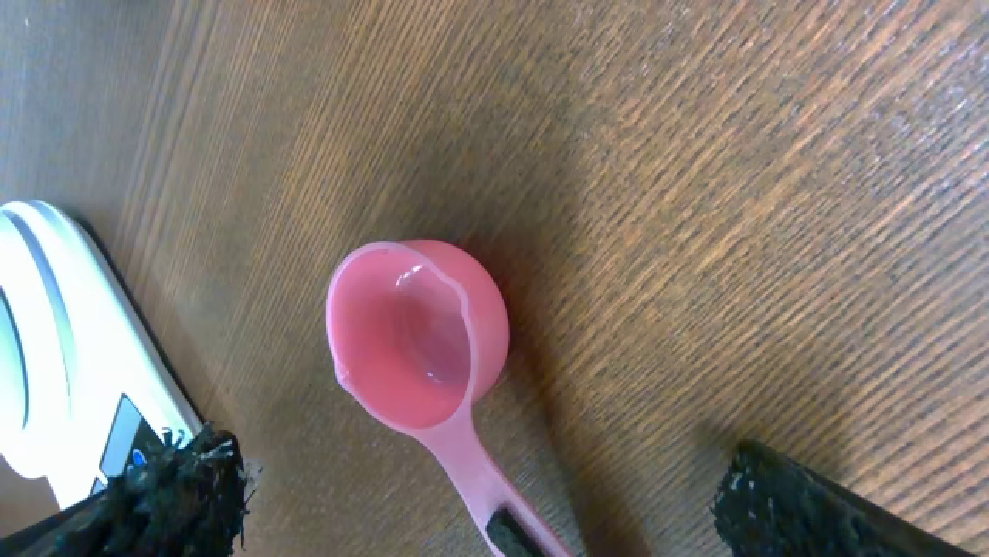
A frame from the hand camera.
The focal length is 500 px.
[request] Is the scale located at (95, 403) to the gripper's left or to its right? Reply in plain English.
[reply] Hmm, left.
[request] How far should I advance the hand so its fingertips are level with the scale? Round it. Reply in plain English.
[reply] Close to 12cm.
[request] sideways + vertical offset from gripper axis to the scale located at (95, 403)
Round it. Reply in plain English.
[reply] The sideways and vertical offset from the gripper's axis to the scale located at (95, 403) is 19cm to the left and 8cm down.
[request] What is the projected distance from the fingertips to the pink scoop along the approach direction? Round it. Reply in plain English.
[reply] 4cm more.
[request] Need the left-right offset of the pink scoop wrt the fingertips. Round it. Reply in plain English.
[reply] 2cm to the left to line up with the pink scoop.
